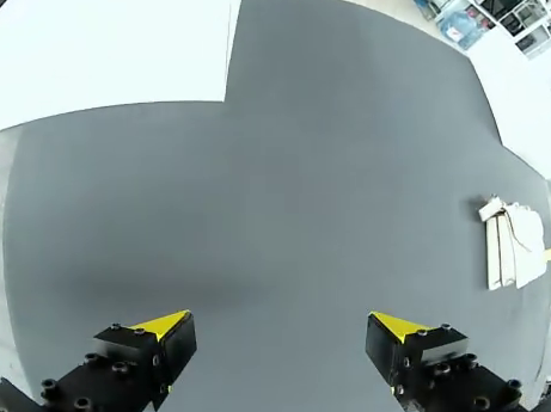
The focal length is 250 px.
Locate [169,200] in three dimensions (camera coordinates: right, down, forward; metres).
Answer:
(-0.105, -0.007, 0.236)

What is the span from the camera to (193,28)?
0.150 meters

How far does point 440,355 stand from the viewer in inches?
2.27

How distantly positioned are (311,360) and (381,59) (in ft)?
1.489

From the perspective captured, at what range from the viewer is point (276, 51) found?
0.999 feet

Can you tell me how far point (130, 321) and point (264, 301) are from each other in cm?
13.9

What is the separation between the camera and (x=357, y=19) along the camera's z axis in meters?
0.371

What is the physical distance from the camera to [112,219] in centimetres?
22.0

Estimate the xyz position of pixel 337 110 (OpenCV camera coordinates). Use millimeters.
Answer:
(78, -123, 300)

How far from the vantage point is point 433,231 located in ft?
0.958

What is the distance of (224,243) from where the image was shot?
238mm

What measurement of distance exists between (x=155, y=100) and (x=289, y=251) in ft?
0.724

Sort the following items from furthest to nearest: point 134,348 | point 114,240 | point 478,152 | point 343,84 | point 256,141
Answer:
point 478,152
point 343,84
point 256,141
point 114,240
point 134,348

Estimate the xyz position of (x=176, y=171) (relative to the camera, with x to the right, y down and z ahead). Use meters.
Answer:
(-0.101, -0.037, 0.244)

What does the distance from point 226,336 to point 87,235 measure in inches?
7.03

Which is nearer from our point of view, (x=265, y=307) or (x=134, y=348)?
(x=134, y=348)

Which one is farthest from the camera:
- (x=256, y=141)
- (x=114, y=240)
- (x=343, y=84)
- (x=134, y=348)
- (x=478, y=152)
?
(x=478, y=152)

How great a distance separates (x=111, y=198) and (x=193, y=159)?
0.097 metres

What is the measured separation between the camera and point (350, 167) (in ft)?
0.932

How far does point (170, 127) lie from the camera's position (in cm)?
25.2

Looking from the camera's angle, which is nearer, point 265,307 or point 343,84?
point 265,307

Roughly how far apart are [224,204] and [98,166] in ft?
0.499

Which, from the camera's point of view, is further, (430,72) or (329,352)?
(430,72)
